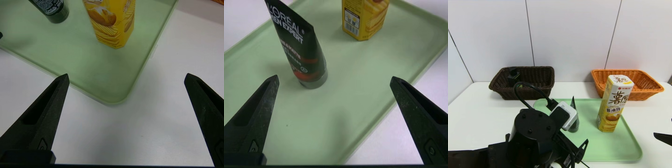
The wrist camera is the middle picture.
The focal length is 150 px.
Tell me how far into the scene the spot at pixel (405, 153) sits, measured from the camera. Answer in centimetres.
19.0

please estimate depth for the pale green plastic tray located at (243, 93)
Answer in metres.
0.233

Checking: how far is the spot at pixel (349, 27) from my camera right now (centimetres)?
25.2

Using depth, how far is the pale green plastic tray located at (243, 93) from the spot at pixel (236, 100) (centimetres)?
1.5

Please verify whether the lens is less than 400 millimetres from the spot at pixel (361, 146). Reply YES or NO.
YES

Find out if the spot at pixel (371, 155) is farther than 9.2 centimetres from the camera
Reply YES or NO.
YES

